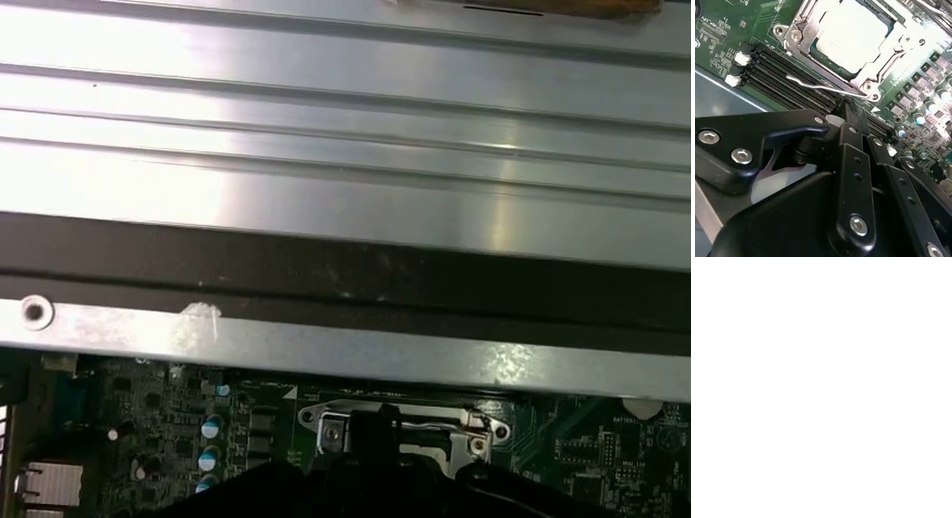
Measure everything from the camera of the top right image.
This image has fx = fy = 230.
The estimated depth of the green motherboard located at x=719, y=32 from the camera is 181 millimeters.
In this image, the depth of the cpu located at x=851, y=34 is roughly 167 millimeters.
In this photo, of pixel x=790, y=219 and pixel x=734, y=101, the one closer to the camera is pixel x=790, y=219.
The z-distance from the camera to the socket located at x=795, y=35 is 174 millimeters.
